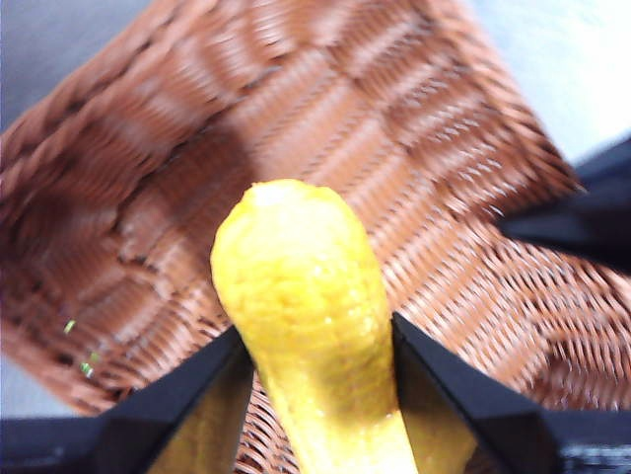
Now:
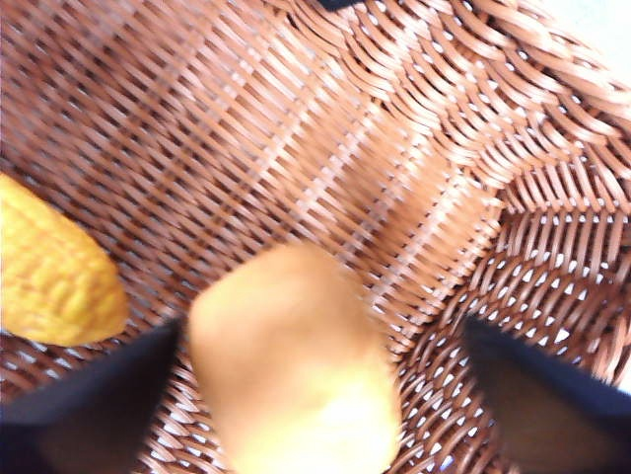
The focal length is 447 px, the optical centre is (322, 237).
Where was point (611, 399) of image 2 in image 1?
on the gripper
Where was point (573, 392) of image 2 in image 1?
on the gripper
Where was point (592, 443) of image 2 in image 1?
on the gripper
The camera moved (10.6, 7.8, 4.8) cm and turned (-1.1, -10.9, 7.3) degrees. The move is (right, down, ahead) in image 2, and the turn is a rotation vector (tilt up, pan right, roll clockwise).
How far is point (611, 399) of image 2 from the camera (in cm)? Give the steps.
Same point in image 1: it moves with the camera, so can't triangulate
Depth by eye ≈ 8.1 cm
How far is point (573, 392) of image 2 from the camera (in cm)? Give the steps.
Same point in image 1: it moves with the camera, so can't triangulate
Depth by eye ≈ 8.5 cm
